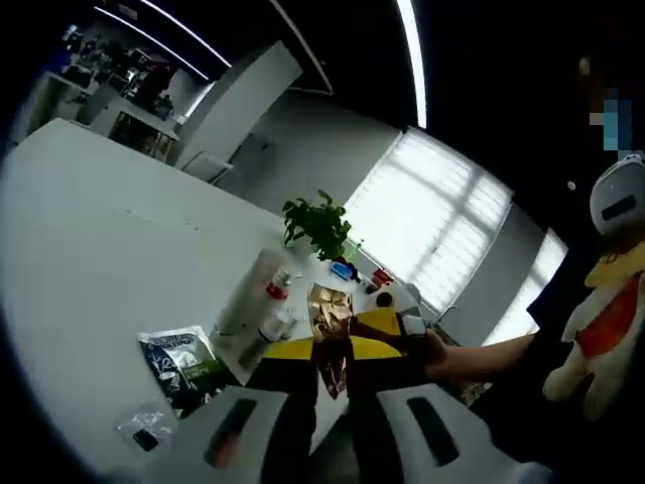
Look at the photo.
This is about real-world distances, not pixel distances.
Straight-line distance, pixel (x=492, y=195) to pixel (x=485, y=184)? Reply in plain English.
It comes to 0.17m.
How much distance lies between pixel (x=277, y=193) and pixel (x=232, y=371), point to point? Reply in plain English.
Around 2.90m.
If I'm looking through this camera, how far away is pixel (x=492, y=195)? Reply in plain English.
It's about 2.00m away.
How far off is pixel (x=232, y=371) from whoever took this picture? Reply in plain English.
Looks like 0.25m.
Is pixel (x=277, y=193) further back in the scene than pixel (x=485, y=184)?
Yep.
